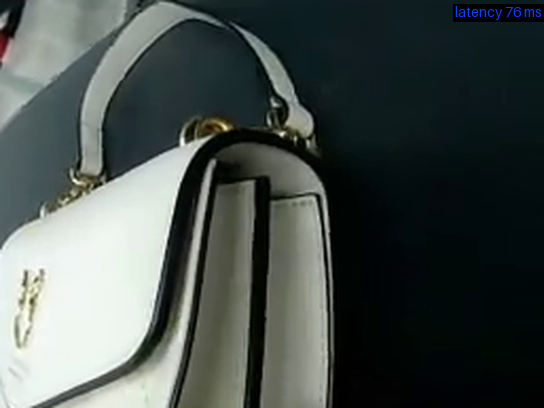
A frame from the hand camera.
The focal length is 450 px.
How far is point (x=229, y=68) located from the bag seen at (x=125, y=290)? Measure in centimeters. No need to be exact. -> roughly 13 centimeters
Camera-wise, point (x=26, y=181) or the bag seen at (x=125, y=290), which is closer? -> It's the bag seen at (x=125, y=290).
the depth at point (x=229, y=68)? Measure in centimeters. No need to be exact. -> Depth: 21 centimeters.
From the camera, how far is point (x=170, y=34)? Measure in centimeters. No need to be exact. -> That's 25 centimeters.
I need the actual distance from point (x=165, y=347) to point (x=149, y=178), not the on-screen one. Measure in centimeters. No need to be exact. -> My estimate is 5 centimeters.
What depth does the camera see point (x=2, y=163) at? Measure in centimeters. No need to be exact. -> The depth is 41 centimeters.
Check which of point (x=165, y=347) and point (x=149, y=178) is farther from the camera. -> Point (x=149, y=178) is the more distant one.
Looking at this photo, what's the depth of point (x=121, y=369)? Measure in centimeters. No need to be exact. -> Its depth is about 11 centimeters.
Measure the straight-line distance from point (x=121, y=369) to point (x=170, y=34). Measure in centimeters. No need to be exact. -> Around 20 centimeters.
